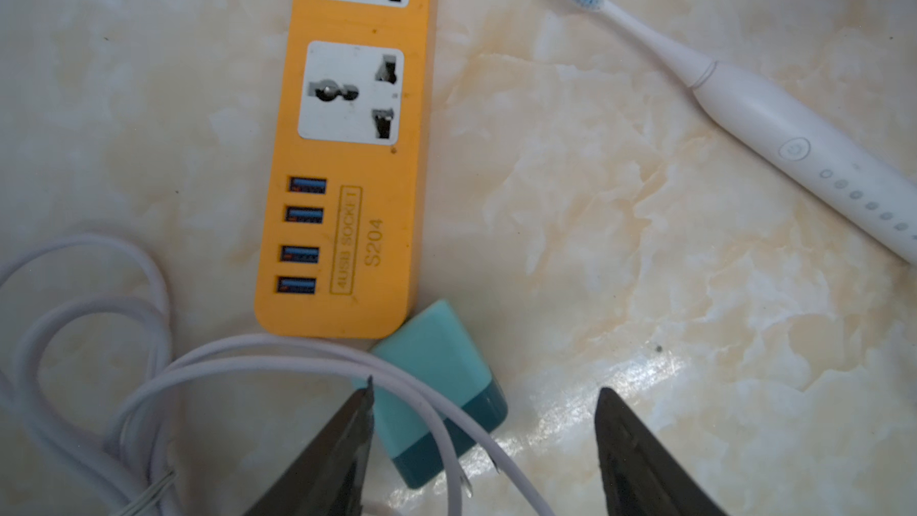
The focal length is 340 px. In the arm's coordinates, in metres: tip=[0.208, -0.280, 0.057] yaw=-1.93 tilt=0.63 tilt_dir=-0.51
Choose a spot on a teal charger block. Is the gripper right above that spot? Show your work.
Teal charger block: pixel (438, 382)
Going straight down, the gripper lands at: (478, 381)
Offset right in the picture ≈ -0.014 m
Offset up in the picture ≈ 0.000 m
Picture right, in the arm's axes = (cos(yaw), sin(yaw)) = (cos(-1.93), sin(-1.93)) = (-0.352, -0.936)
Picture up, in the arm's axes = (-sin(yaw), cos(yaw)) = (0.936, -0.352)
Move = offset right * picture right + offset up * picture up = -0.014 * (-0.352, -0.936) + 0.000 * (0.936, -0.352) = (0.005, 0.013) m
Goal = tip + move = (0.208, -0.280) + (0.005, 0.013) = (0.213, -0.267) m
Distance to move = sqrt(0.005^2 + 0.013^2) = 0.014 m
Lined up (within 0.02 m)? 0.014 < 0.02, so yes
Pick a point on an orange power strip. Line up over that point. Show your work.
Orange power strip: pixel (344, 138)
Going straight down, the gripper lands at: (478, 381)
Offset right in the picture ≈ -0.048 m
Offset up in the picture ≈ 0.078 m
Picture right, in the arm's axes = (cos(yaw), sin(yaw)) = (cos(-1.93), sin(-1.93)) = (-0.352, -0.936)
Picture up, in the arm's axes = (-sin(yaw), cos(yaw)) = (0.936, -0.352)
Move = offset right * picture right + offset up * picture up = -0.048 * (-0.352, -0.936) + 0.078 * (0.936, -0.352) = (0.090, 0.017) m
Goal = tip + move = (0.208, -0.280) + (0.090, 0.017) = (0.298, -0.263) m
Distance to move = sqrt(0.090^2 + 0.017^2) = 0.092 m
Lined up before the move (within 0.02 m)? 0.092 >= 0.02, so no
